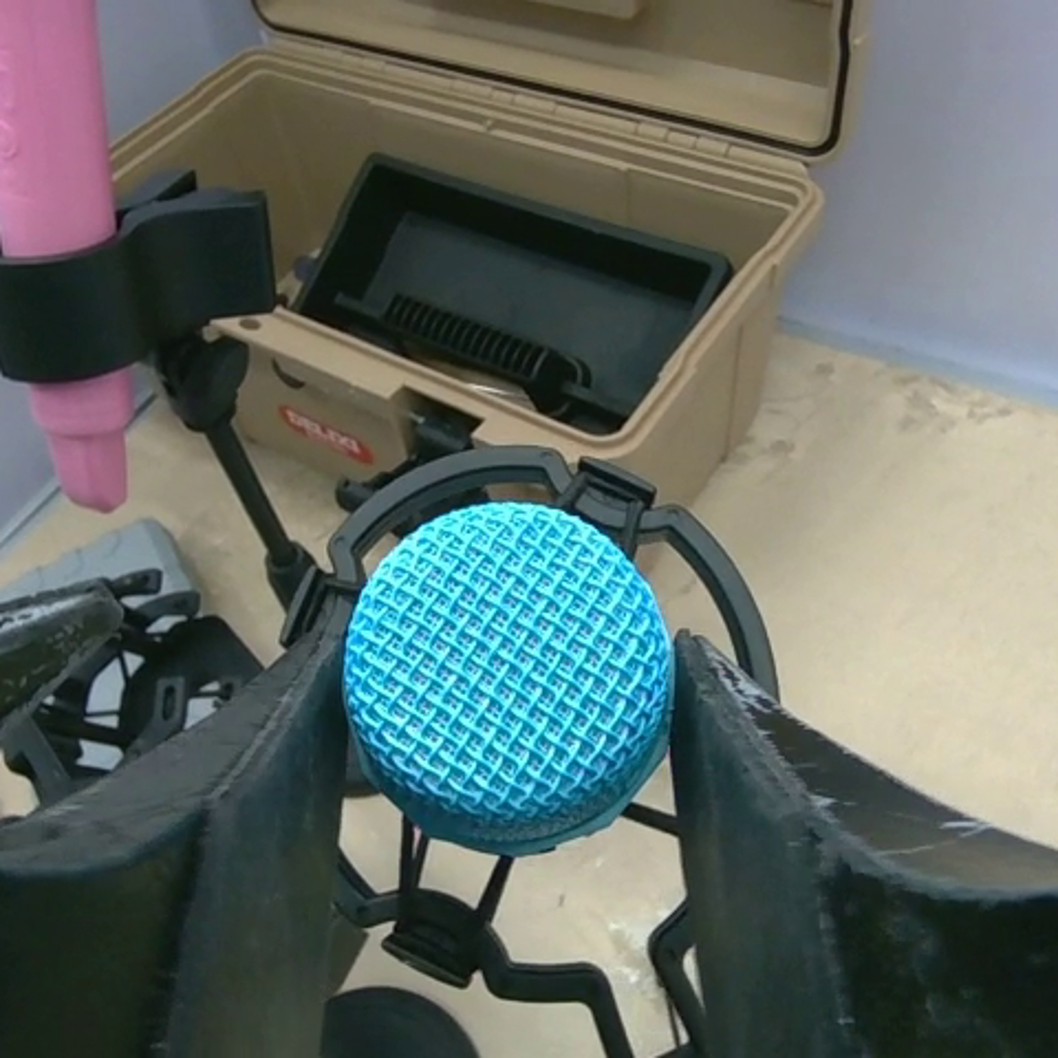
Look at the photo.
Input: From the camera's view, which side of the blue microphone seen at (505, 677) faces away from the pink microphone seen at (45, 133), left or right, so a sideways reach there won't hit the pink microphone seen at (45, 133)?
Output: right
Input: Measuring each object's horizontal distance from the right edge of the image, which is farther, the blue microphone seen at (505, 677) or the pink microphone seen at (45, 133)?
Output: the pink microphone
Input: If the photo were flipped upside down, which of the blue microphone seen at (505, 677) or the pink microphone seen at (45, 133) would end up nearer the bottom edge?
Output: the pink microphone
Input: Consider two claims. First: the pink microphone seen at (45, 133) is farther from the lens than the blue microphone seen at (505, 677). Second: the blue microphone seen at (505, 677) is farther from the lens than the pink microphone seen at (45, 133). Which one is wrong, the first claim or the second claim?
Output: the second claim
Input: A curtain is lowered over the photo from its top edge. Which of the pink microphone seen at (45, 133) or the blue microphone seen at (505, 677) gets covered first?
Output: the pink microphone
